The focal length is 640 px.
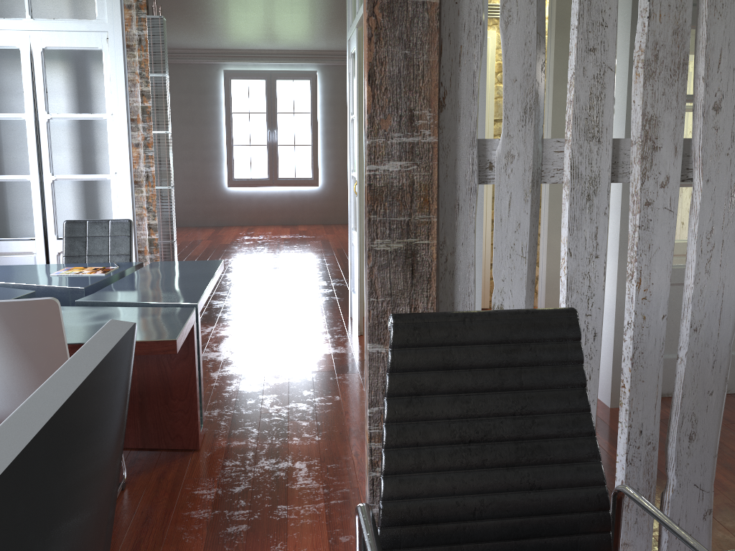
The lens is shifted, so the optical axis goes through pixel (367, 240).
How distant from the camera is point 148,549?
2197mm

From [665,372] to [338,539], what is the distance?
84.7 inches

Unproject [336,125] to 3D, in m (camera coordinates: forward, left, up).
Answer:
(11.20, 0.54, 2.01)

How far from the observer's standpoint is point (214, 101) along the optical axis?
35.7 ft

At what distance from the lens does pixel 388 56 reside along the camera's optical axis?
5.05 ft

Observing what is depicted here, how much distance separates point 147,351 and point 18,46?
122 inches

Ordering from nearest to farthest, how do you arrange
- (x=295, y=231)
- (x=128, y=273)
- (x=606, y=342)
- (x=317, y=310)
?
(x=606, y=342)
(x=128, y=273)
(x=317, y=310)
(x=295, y=231)

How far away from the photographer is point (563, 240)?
5.63ft

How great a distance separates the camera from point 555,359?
1.38 metres

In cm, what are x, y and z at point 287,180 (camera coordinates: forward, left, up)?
(1111, 140, 104)

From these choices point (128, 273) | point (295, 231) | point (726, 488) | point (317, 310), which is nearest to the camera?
point (726, 488)

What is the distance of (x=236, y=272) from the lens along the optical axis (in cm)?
706

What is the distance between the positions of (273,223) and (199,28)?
12.2ft

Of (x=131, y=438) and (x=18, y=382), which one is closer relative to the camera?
(x=18, y=382)

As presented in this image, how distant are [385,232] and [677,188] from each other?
81 cm

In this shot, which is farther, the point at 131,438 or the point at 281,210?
the point at 281,210

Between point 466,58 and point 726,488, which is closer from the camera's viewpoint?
point 466,58

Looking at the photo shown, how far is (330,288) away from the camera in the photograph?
6.25 m

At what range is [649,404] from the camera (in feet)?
5.93

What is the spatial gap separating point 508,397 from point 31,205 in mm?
4599

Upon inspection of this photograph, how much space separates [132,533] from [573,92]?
210 centimetres

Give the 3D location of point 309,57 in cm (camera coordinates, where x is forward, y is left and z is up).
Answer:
(1090, 100, 314)

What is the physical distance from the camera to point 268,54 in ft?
35.4
